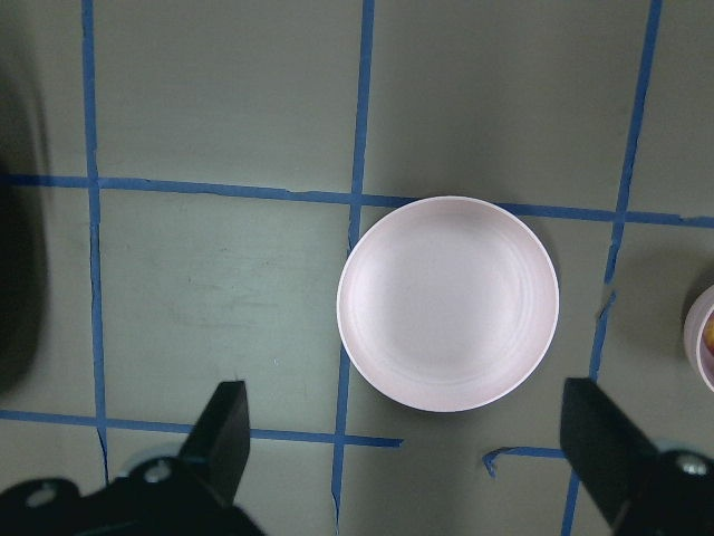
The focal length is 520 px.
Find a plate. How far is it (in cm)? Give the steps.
Location: (447, 293)
Endpoints: (337, 304), (558, 304)
Apparent size = 558 − 337 = 221 px
Actual size ≈ 19.7 cm
Depth = focal length × actual size ÷ apparent size = 520 × 19.7 ÷ 221 = 46.4 cm
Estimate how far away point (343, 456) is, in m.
0.523
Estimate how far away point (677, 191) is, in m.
0.469
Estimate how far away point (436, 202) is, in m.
0.452
